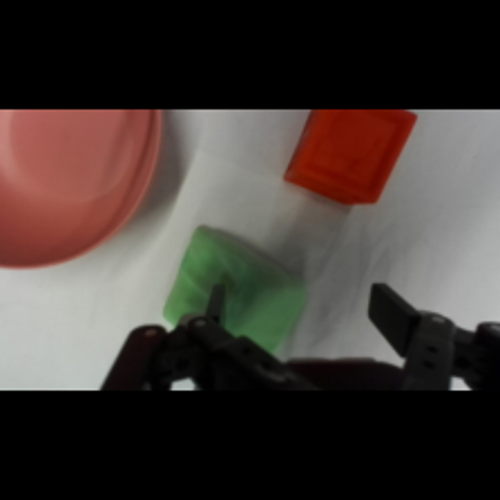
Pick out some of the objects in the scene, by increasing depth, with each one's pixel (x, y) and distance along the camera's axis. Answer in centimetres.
red plastic cube: [347, 157]; 16.3 cm
green cloth: [264, 302]; 18.9 cm
pink plate: [70, 179]; 20.9 cm

